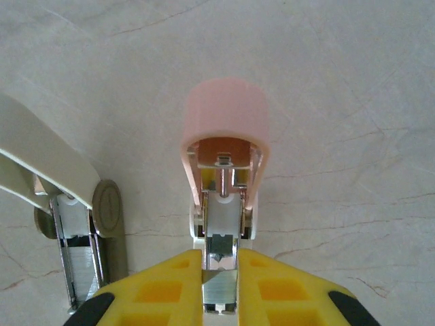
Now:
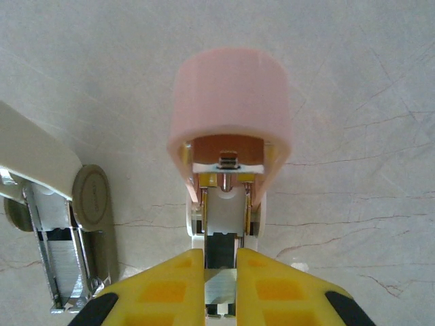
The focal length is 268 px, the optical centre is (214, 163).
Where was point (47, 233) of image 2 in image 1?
[67, 240]
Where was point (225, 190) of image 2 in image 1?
[223, 196]
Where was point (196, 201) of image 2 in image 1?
[198, 204]
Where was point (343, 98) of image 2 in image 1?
[322, 118]
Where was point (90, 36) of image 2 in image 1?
[108, 73]
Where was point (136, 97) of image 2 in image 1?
[145, 122]
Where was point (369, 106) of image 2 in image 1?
[344, 125]
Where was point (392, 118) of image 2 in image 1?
[365, 135]
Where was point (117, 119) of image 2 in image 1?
[130, 141]
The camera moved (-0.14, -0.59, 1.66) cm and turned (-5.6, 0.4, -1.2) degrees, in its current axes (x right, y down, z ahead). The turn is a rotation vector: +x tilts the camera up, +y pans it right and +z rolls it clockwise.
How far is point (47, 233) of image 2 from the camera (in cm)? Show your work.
Match in image 1: (67, 240)
Lens distortion: small
Without the rotation = (67, 240) rotated by (5.6, -0.4, 1.2) degrees = (67, 210)
Disparity in y = 210 − 233 = -23 px
Pixels from centre = 210 − 163 = 47 px
Depth = (focal length × move down − pixels from centre × move ahead) / disparity = (268 × (-0.59) − 47 × 1.66) / (-23) = (-158.12 − 78.02) / (-23) = -236.14 / (-23) = 10.3 cm
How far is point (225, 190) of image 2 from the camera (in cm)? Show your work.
Match in image 1: (223, 196)
Lens distortion: small
Without the rotation = (223, 196) rotated by (5.6, -0.4, 1.2) degrees = (221, 170)
Disparity in y = 170 − 190 = -20 px
Pixels from centre = 170 − 163 = 7 px
Depth = (focal length × move down − pixels from centre × move ahead) / disparity = (268 × (-0.59) − 7 × 1.66) / (-20) = (-158.12 − 11.62) / (-20) = -169.74 / (-20) = 8.5 cm
